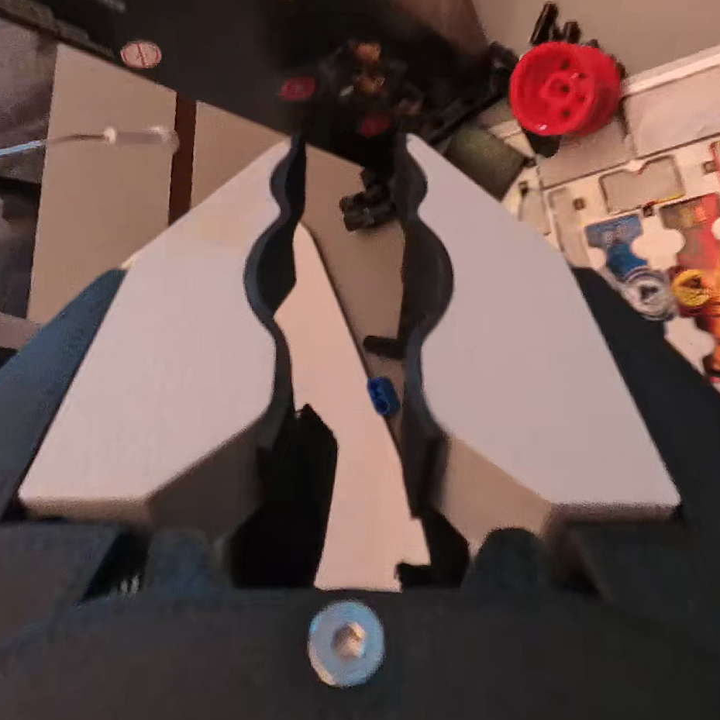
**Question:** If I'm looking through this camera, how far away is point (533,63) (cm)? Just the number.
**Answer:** 19.7

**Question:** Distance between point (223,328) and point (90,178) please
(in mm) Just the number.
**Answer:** 381

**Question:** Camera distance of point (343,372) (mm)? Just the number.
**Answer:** 272

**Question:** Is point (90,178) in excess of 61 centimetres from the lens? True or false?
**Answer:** false

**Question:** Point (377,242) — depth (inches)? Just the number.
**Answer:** 10.4

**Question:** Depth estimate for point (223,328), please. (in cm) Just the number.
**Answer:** 8.4

